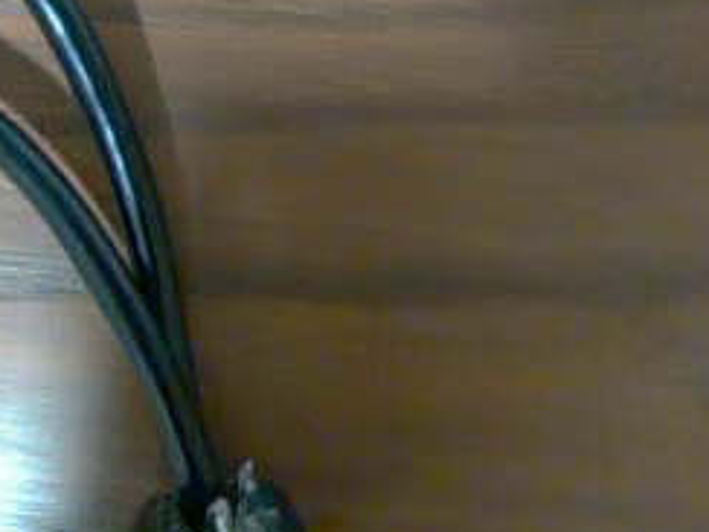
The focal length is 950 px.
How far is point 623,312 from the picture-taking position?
9.7 cm

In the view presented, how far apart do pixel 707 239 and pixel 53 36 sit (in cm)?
6.6

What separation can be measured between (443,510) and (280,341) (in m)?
0.023

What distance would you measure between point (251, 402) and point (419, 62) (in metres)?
0.037

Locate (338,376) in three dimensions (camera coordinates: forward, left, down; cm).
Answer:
(9.5, 0.2, 1.1)

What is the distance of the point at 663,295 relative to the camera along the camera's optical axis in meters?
0.097

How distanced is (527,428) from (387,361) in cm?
1.5

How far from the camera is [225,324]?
9.4cm

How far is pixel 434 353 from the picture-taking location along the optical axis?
0.096 meters

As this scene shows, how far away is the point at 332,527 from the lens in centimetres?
9.6

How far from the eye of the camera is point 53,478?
0.307 ft

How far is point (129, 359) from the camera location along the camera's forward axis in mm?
93

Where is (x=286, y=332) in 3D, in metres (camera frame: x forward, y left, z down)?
(0.094, 0.007, 0.007)

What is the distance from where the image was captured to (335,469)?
0.096 meters

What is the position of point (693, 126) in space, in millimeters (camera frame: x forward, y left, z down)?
(96, -32, -13)

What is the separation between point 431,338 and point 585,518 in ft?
0.077

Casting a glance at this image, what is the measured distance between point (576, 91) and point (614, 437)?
34 mm

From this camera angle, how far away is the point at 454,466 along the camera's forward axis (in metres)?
0.097
